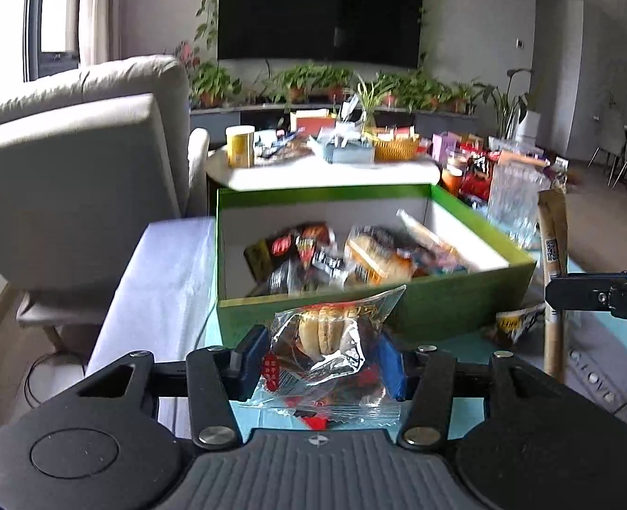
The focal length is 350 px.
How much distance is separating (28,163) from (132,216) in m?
0.236

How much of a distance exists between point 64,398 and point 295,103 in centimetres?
252.2

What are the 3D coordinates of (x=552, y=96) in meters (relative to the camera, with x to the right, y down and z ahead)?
(2.870, -1.893, 3.158)

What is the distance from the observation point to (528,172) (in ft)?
1.412

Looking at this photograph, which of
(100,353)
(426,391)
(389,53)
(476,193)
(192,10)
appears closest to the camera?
(426,391)

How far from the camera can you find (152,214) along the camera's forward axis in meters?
0.620

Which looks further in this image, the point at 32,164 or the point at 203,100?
the point at 203,100

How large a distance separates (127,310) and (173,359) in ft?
0.283

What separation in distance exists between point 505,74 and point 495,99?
39.5 centimetres

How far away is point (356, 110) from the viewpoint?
133.2 centimetres

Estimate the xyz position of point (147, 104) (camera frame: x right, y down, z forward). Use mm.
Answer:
(-256, -230, 460)

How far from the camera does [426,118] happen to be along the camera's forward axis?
2571 mm

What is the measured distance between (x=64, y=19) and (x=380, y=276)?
2456 mm

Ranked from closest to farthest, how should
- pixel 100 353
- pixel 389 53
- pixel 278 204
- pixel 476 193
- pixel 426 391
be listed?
pixel 426 391 → pixel 100 353 → pixel 278 204 → pixel 476 193 → pixel 389 53

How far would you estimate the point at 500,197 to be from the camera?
16.48 inches

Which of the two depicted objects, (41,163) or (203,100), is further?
(203,100)

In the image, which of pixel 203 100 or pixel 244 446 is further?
pixel 203 100

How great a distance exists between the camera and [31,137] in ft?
1.296

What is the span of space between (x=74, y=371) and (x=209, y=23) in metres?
2.322

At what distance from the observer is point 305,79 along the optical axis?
227.6 centimetres

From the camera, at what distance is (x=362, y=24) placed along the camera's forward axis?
2.235m

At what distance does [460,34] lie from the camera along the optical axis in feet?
7.935

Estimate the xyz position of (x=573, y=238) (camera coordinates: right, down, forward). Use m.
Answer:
(1.576, -0.093, 1.697)
